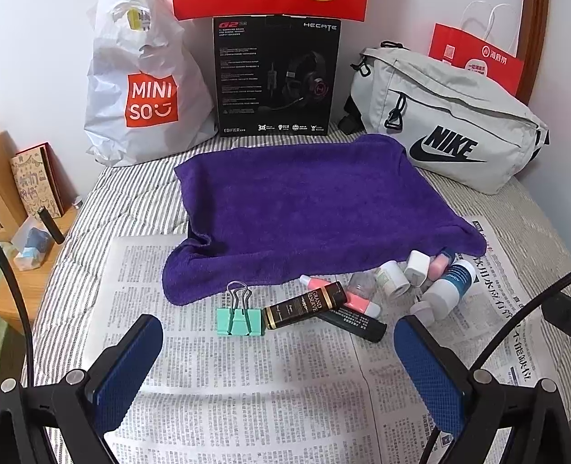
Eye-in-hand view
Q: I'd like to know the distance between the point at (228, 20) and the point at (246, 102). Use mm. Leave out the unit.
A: 159
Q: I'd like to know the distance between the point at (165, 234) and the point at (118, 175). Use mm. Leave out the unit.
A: 197
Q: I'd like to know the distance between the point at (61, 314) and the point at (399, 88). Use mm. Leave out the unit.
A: 591
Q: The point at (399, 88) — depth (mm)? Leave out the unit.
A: 398
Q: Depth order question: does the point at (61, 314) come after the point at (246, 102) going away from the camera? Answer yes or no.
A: no
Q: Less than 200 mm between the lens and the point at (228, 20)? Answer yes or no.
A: no
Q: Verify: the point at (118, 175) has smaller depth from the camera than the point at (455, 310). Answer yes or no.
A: no
